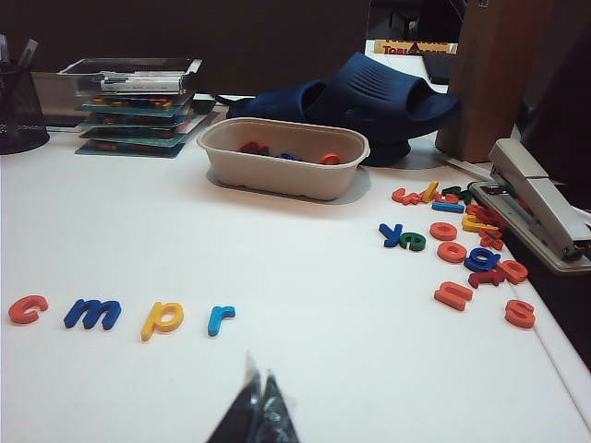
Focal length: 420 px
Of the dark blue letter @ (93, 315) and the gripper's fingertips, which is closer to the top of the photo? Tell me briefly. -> The dark blue letter @ (93, 315) is nearer the top of the photo than the gripper's fingertips.
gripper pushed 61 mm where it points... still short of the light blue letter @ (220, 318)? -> Yes
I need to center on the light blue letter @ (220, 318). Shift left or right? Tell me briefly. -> My answer: left.
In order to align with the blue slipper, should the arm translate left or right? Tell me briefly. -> Hmm, right.
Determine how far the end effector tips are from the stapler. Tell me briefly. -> Approximately 365 mm.
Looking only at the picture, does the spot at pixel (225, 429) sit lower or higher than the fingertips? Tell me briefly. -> In the picture, the spot at pixel (225, 429) appears lower than the fingertips.
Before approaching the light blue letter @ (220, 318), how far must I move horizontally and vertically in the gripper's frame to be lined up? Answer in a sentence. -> Shift 51 mm to the left and 132 mm down.
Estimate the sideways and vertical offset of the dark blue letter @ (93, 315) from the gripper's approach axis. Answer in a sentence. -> To line the gripper up with the dark blue letter @ (93, 315) in its own frame, it should move 140 mm to the left and 130 mm down.
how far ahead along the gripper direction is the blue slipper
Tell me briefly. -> Around 433 mm to go.
